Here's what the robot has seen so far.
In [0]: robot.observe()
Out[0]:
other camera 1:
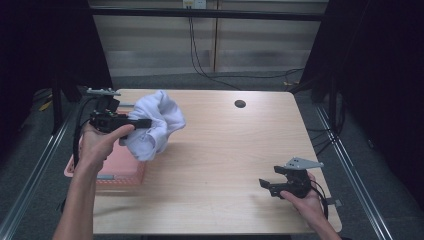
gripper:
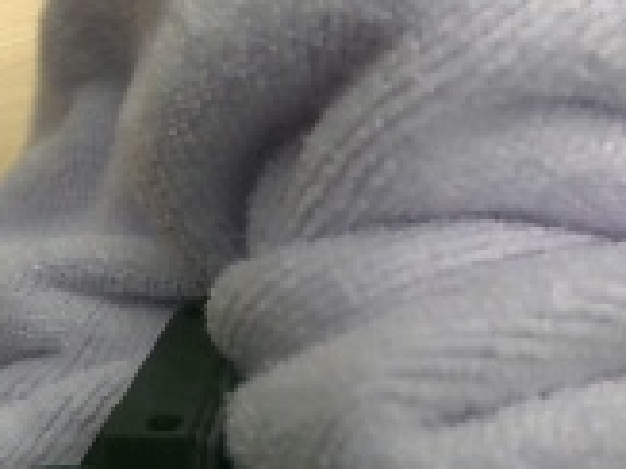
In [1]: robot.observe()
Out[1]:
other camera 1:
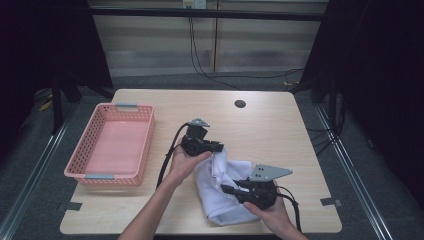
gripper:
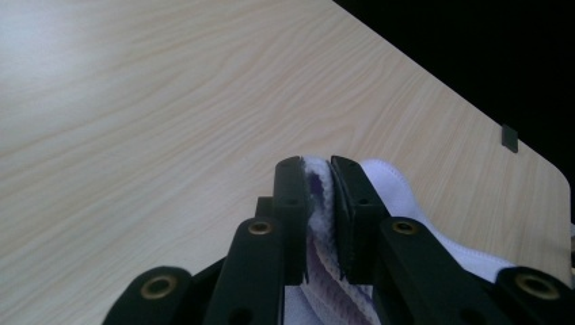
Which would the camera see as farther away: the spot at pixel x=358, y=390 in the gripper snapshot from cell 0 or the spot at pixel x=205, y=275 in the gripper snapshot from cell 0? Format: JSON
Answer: {"result": "spot at pixel x=205, y=275 in the gripper snapshot from cell 0"}
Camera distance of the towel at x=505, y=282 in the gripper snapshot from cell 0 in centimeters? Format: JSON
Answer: {"result_cm": 7.1}
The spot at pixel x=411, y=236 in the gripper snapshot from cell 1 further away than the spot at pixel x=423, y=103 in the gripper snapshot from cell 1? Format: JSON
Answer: {"result": false}
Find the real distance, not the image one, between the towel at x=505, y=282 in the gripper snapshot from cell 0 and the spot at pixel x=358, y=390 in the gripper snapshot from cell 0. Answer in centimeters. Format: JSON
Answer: {"result_cm": 1.5}
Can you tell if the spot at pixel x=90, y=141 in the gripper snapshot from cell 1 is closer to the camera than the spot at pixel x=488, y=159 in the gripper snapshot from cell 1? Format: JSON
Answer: {"result": true}
